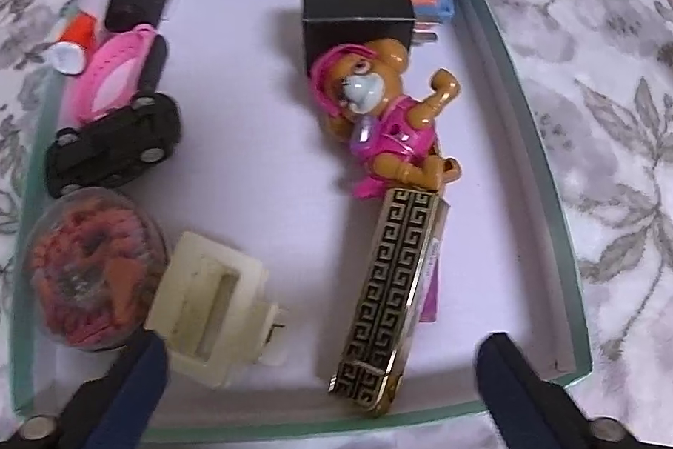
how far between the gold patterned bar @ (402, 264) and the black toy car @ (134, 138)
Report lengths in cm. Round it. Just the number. 13
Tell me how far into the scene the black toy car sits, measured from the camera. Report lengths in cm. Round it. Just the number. 19
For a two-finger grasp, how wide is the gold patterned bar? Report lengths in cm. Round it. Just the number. 2
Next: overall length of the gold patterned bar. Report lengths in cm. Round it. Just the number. 8
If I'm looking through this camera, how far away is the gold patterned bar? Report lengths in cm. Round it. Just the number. 15
